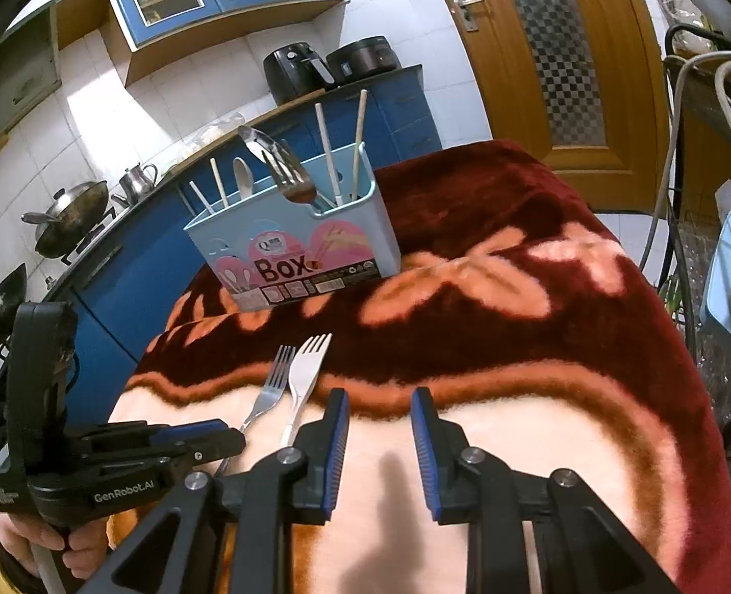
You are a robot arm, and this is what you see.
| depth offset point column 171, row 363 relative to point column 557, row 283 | 0.132 metres |
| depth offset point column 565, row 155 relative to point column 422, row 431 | 0.920 metres |
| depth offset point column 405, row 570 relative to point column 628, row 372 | -0.021 metres |
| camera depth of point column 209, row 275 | 0.473 metres |
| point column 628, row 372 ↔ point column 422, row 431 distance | 0.123 metres |
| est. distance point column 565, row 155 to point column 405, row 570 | 1.416 metres |
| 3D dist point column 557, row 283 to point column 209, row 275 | 0.484 metres |
